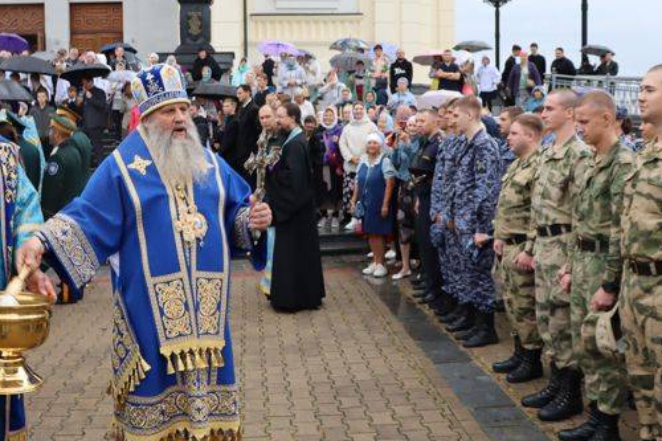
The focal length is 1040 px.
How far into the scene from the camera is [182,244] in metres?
5.21

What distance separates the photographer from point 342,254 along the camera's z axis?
14401 millimetres

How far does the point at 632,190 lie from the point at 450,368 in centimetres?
322

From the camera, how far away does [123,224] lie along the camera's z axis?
5.21 meters

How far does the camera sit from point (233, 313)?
10796 mm

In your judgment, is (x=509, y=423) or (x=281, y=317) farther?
(x=281, y=317)

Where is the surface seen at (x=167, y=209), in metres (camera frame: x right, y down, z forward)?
(-0.82, -0.05, 5.22)

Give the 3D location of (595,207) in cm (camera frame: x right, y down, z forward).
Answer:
(151, -8, 597)

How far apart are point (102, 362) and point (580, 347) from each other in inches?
168

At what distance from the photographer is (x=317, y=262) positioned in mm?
10806

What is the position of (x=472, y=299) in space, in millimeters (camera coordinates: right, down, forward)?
(1222, 688, 9068)

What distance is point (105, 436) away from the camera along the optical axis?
655 centimetres

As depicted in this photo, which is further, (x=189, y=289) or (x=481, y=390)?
(x=481, y=390)

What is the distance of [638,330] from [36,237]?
2.97 metres

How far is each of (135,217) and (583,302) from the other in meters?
2.62

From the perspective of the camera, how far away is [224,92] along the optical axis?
1596cm

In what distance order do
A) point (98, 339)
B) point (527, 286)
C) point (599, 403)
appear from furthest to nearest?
1. point (98, 339)
2. point (527, 286)
3. point (599, 403)

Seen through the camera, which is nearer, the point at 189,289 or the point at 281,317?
the point at 189,289

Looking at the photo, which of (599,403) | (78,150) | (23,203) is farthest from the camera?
(78,150)

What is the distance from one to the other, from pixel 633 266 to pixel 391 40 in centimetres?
2236

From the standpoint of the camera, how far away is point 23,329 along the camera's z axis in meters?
4.26

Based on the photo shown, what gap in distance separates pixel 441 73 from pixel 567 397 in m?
13.2

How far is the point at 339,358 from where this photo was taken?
875 cm
